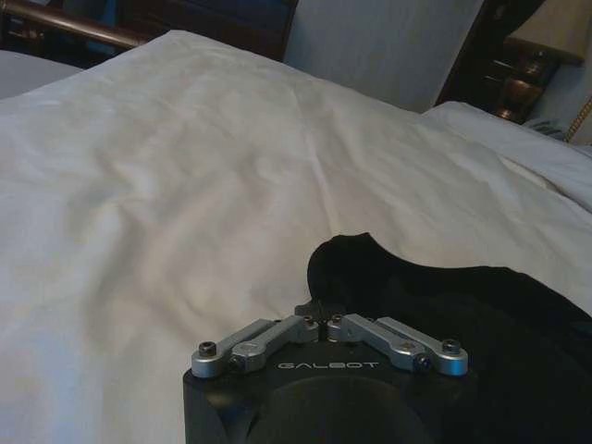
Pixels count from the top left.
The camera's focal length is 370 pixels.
Judging by eye, point (136, 387) is 17 cm from the camera.
The distance from the camera to point (296, 67) exceeds that to point (252, 217) by 275 cm.
The z-distance from the camera to point (259, 112) is 64 cm.
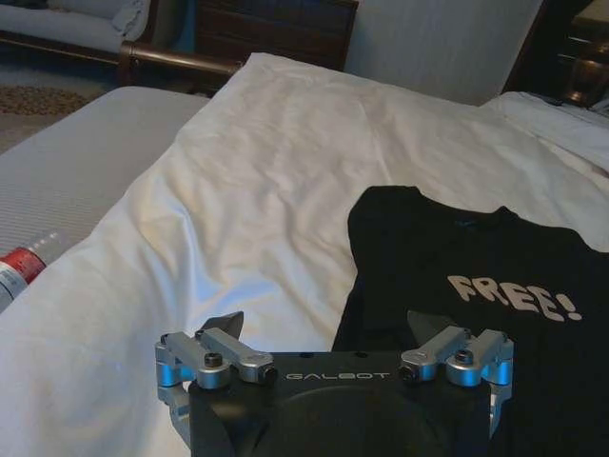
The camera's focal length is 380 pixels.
Judging by eye, point (467, 367) is 13 cm from the camera.
The distance from the camera to point (394, 161) exceeds that to point (395, 238) by 27 cm.
The z-distance from the camera to point (493, 185) is 78 cm.
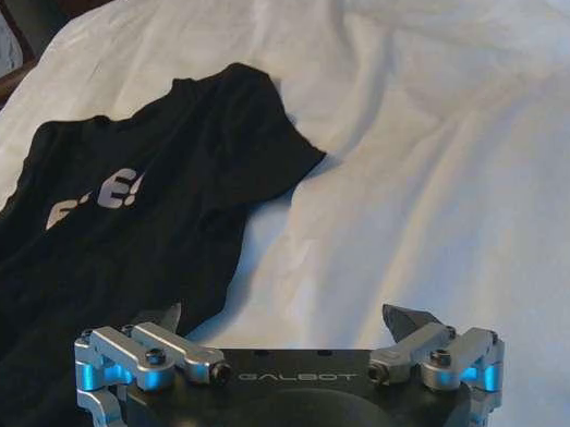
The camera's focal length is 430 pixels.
Judging by eye, point (12, 321) is 41 cm from the camera.
The distance from the camera to point (14, 34) exceeds that to point (240, 147) by 205 cm.
The z-distance from the camera to point (37, 223) is 53 cm.
